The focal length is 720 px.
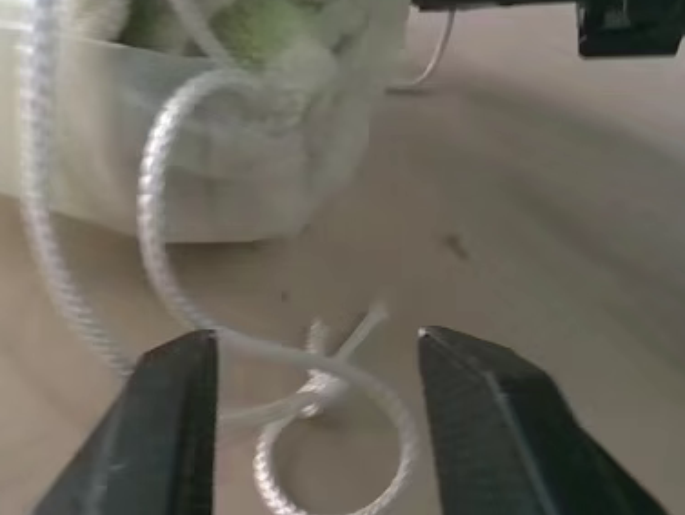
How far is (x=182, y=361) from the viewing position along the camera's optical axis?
0.285 ft

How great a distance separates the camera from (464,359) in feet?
0.291

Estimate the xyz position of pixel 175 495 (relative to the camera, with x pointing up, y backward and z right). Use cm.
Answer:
(-2.2, -6.2, -1.5)

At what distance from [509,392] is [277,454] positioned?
5.5 centimetres

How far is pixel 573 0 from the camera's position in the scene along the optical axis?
19.6cm

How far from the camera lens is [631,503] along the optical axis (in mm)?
67

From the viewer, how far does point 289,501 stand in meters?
0.113

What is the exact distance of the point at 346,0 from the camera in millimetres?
148

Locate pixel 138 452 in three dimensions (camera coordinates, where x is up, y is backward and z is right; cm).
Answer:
(-1.9, -6.6, -1.9)

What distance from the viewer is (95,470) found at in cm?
6.4

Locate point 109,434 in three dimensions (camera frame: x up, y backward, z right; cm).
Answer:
(-1.8, -6.9, -2.3)

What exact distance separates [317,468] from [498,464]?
0.052 m

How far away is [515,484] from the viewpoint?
6.9cm

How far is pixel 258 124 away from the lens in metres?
0.128
